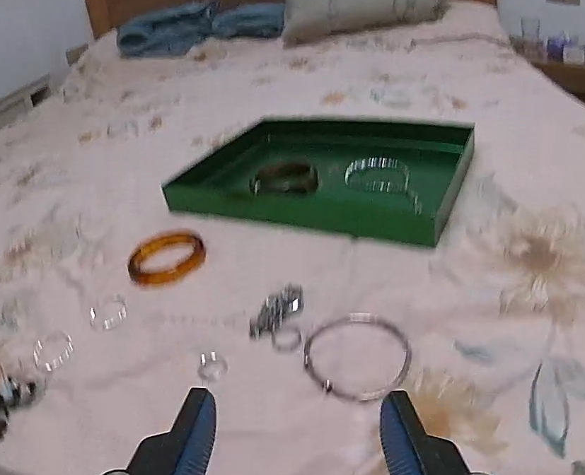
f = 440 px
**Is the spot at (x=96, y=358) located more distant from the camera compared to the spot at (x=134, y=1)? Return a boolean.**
false

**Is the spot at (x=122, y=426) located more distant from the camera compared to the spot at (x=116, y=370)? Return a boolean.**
false

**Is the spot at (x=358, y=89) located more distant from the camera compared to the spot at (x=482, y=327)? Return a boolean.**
true

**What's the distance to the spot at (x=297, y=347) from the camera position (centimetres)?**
about 28.5 cm

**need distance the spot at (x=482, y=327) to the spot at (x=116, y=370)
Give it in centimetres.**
about 25.9 cm

